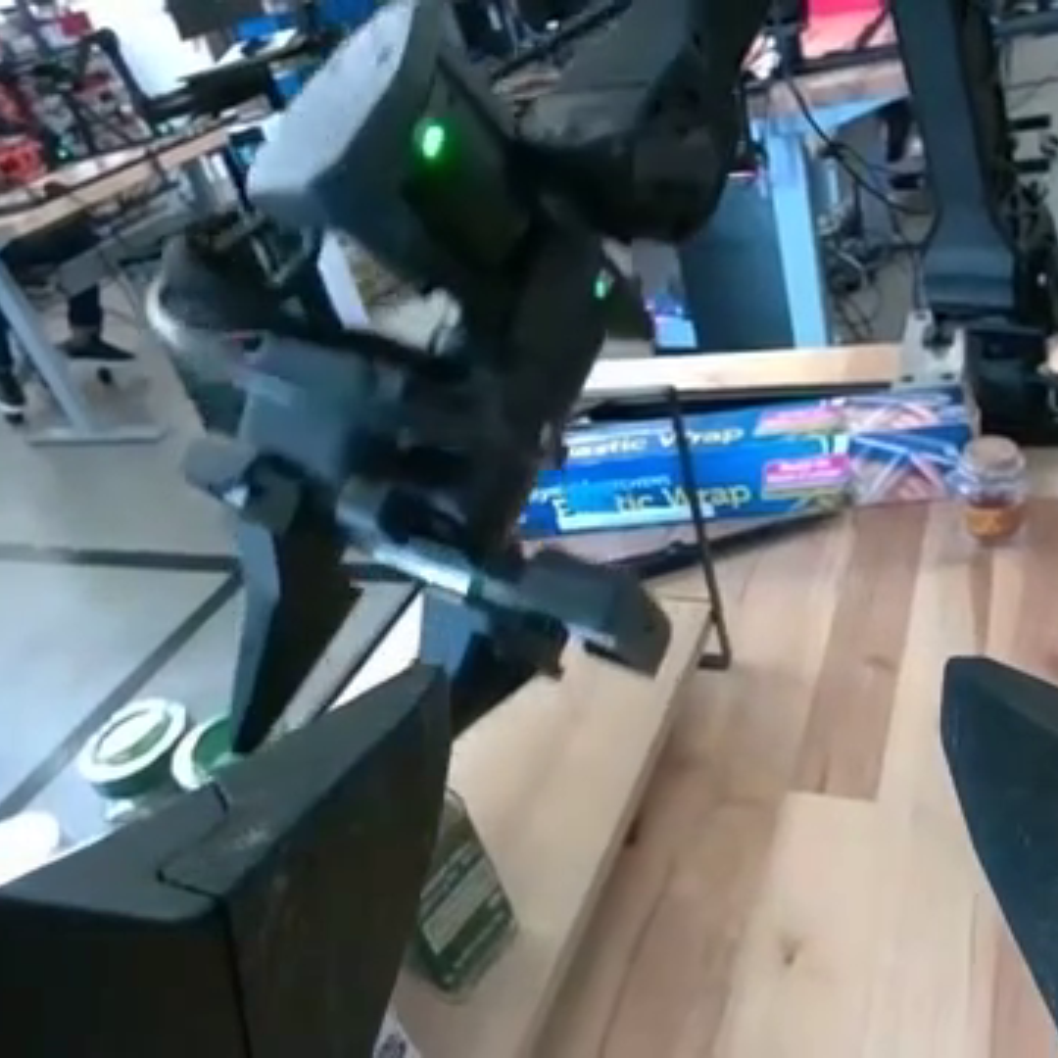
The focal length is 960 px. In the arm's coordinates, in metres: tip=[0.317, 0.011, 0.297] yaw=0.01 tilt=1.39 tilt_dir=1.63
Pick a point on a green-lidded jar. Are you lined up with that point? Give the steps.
Green-lidded jar: at (462, 936)
Spot straight below the gripper: below the picture
Error right in the picture ≈ -0.124 m
Error up in the picture ≈ 0.153 m
Picture right, in the arm's axes = (cos(yaw), sin(yaw)) = (cos(0.01), sin(0.01)) = (1.000, 0.010)
Picture up, in the arm's axes = (-sin(yaw), cos(yaw)) = (-0.010, 1.000)
Move = error right * picture right + error up * picture up = -0.124 * (1.000, 0.010) + 0.153 * (-0.010, 1.000) = (-0.126, 0.152) m
New position = tip + move = (0.317, 0.011) + (-0.126, 0.152) = (0.191, 0.163) m
Distance to move = sqrt((-0.126)^2 + 0.152^2) = 0.197 m
Lined up (within 0.02 m)? 0.197 >= 0.02, so no
